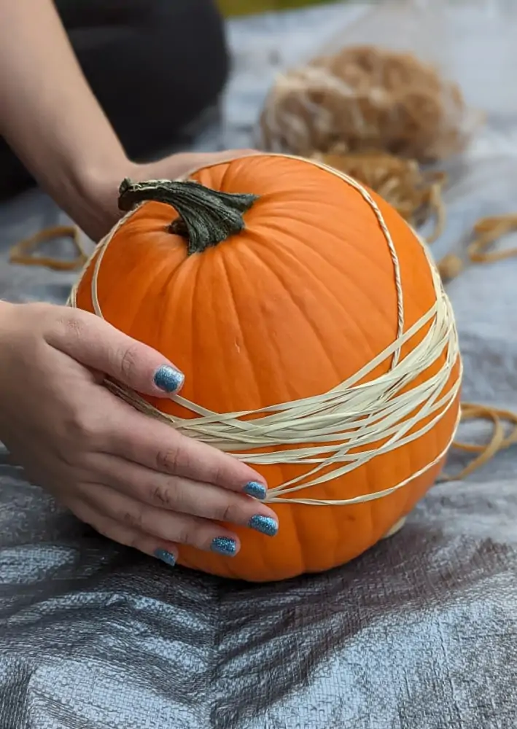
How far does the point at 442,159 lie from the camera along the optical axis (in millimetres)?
1307

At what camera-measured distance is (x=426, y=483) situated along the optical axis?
2.17 feet

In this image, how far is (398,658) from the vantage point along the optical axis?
21.8 inches

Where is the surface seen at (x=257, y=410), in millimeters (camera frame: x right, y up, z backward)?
(-1, -32, -544)

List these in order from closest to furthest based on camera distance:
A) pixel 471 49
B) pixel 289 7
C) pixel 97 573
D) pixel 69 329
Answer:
1. pixel 69 329
2. pixel 97 573
3. pixel 471 49
4. pixel 289 7

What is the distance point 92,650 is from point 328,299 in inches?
12.0

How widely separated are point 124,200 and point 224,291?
0.44 feet

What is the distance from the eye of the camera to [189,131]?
1405 millimetres

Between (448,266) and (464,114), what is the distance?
0.42 m

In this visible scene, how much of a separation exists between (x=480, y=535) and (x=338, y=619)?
16cm

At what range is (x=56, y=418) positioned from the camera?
0.55m

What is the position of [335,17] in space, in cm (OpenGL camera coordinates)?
(18, 80, -179)

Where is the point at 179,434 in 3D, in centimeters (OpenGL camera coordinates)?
(-6, -5, -54)

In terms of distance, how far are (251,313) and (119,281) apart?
113mm

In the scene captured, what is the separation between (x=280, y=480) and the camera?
1.84 ft

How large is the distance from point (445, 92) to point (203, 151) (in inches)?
16.7

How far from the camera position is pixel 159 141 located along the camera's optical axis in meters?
1.33

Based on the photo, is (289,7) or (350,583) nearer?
(350,583)

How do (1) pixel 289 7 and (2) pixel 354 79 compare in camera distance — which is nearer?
(2) pixel 354 79

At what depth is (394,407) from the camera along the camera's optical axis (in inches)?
22.5

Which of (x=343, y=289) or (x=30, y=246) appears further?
(x=30, y=246)

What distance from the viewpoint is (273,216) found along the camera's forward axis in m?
0.60

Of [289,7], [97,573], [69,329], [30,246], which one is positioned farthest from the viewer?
[289,7]
